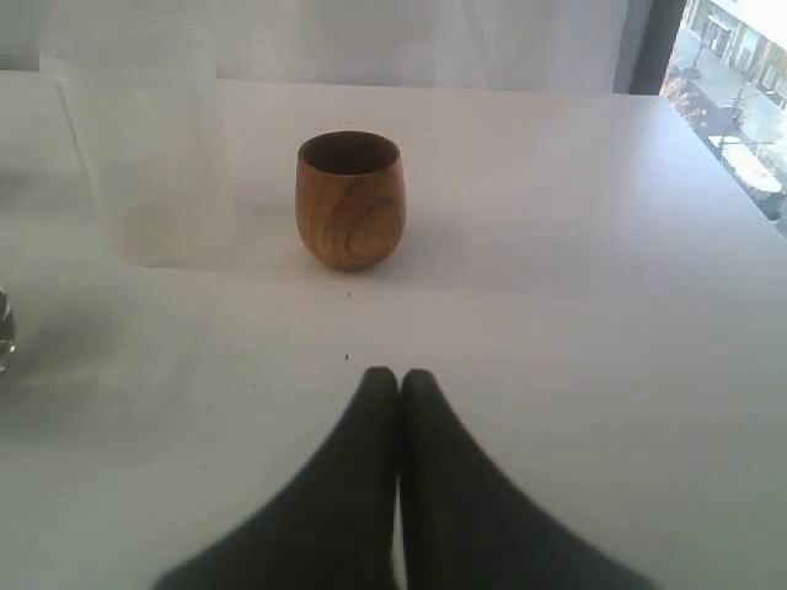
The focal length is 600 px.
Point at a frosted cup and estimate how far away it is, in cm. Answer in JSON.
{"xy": [138, 86], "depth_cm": 36.2}
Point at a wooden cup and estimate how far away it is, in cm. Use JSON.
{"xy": [351, 178], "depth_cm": 37.5}
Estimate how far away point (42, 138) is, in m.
0.60
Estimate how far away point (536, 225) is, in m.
0.48
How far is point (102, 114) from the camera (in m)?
0.36
